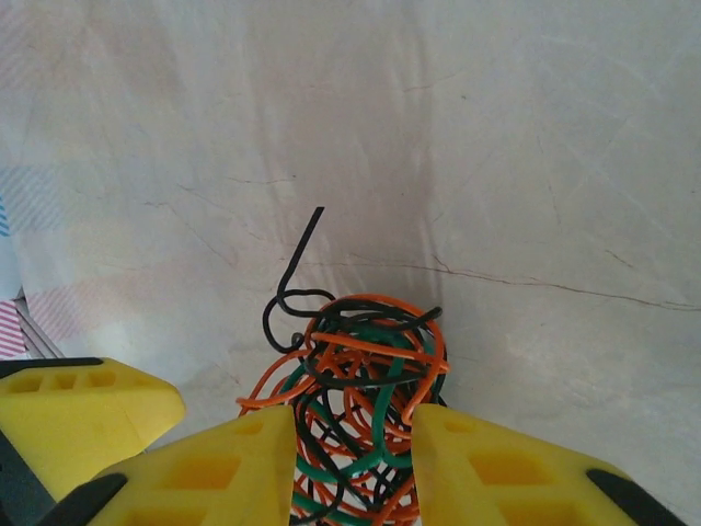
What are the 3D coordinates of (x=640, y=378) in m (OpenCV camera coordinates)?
(0.071, 0.028, 0.103)

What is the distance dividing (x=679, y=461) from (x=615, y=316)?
0.124 ft

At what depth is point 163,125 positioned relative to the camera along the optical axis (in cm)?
21.4

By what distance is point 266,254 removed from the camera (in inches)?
7.33

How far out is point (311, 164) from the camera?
15.6 cm

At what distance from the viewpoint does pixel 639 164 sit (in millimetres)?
92

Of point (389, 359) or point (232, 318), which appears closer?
point (389, 359)

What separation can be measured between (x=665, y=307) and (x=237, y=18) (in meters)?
0.17

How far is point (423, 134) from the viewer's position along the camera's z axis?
0.407 ft

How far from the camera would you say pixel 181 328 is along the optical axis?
25.9cm

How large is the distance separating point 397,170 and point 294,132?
1.84 inches

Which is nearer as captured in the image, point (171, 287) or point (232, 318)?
point (232, 318)

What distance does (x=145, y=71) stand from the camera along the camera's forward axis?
213 millimetres

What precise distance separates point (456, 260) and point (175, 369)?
0.724 feet

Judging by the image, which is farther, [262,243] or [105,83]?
[105,83]

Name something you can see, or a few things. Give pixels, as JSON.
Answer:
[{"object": "cables", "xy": [372, 340]}]

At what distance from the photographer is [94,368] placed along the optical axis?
168 mm

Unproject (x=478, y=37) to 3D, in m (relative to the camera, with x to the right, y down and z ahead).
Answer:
(0.033, -0.057, 0.107)
